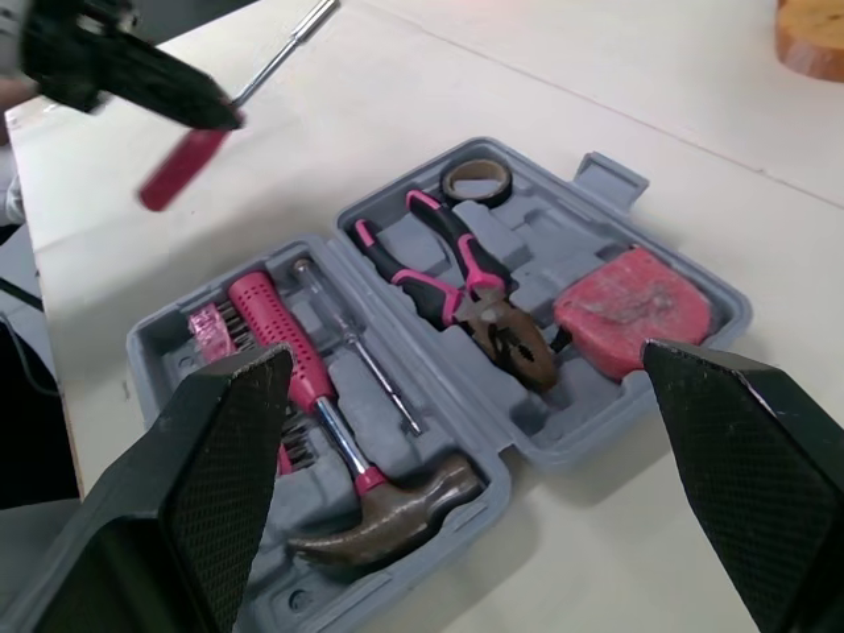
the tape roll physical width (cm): 4
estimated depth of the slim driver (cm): 24
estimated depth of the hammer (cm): 23
